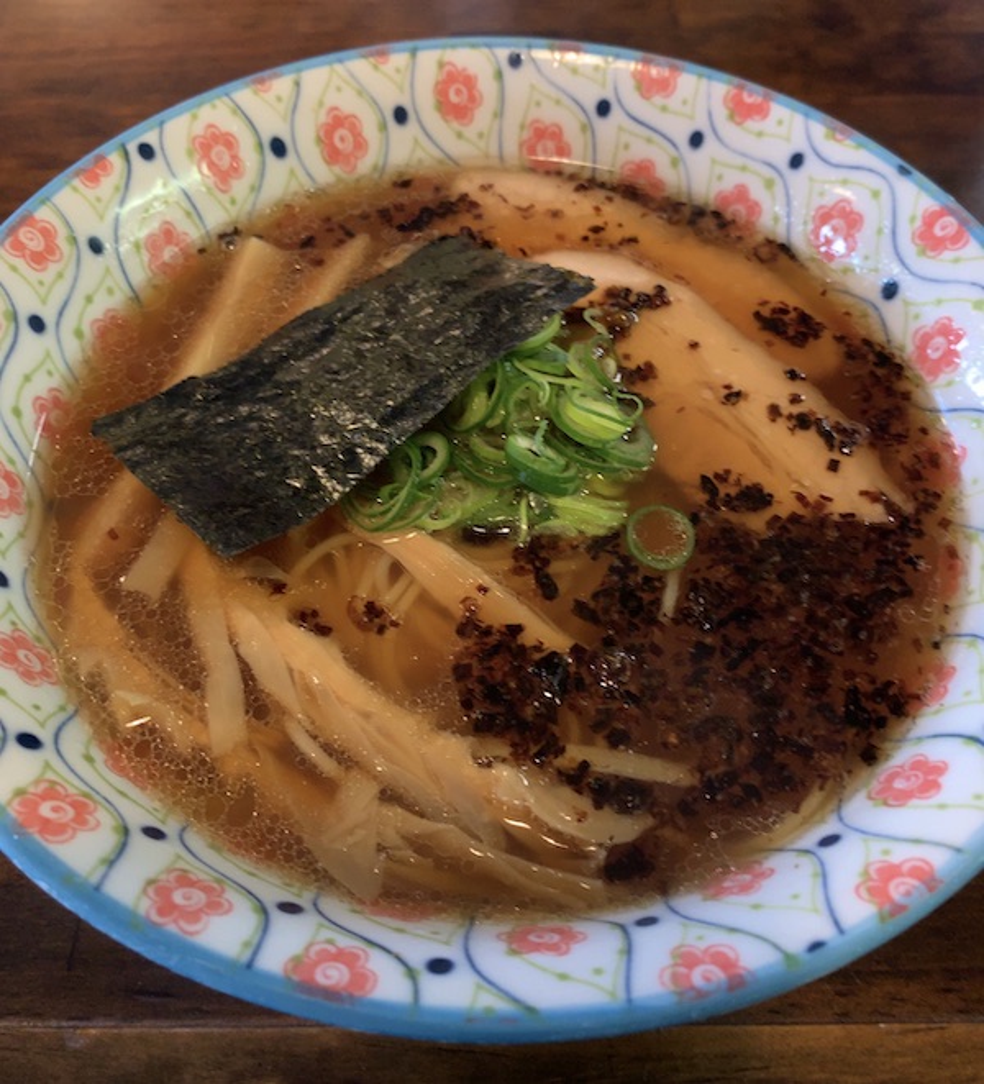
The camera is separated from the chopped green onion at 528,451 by 22.6 centimeters.
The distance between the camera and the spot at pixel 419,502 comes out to 22.6 centimeters.
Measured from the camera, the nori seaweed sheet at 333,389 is 22.3 centimeters away.
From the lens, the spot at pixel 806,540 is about 22.7 centimeters away.
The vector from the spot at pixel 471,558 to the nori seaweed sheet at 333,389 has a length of 3.8 centimeters.
